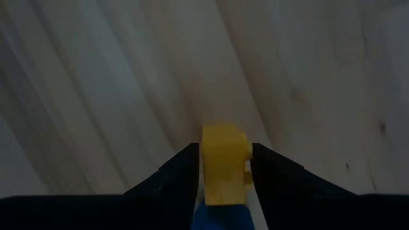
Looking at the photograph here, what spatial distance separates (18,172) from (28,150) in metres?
0.017

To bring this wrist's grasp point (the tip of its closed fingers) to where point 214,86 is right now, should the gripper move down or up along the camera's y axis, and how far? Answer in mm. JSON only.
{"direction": "up", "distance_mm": 35}

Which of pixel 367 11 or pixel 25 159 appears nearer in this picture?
pixel 367 11

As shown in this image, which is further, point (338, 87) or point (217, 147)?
point (338, 87)

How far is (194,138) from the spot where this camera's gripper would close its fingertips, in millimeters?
24

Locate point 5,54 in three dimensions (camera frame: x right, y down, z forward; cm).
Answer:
(-11.5, -3.5, 11.8)

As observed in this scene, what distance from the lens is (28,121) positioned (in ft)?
0.412

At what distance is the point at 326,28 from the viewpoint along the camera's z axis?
111mm

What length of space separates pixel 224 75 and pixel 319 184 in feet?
0.242

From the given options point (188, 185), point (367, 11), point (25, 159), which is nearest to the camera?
point (188, 185)

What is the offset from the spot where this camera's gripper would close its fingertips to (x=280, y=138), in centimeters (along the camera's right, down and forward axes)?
(3.3, -0.5, 1.5)

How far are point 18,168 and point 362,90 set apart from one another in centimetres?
21.5

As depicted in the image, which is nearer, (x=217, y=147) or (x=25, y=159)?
(x=217, y=147)

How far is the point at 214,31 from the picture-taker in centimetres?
11.2

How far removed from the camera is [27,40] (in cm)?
11.6

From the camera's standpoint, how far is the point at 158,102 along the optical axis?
0.398 feet

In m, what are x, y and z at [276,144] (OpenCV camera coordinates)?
(0.042, 0.017, 0.125)

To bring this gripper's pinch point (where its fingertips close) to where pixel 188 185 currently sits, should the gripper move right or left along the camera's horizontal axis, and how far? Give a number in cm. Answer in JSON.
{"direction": "left", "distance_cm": 1.7}

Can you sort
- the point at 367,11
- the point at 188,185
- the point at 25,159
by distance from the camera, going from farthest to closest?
the point at 25,159 > the point at 367,11 > the point at 188,185

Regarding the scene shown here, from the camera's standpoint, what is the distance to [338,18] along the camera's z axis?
0.109 m

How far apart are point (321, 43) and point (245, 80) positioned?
0.046 metres

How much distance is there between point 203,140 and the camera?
99mm

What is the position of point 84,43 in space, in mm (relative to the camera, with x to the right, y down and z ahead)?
(-68, -41, 115)

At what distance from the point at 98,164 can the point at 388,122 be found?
17.7 centimetres

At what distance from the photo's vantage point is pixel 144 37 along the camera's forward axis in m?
0.114

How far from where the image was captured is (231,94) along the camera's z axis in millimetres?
119

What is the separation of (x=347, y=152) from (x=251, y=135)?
2.34 inches
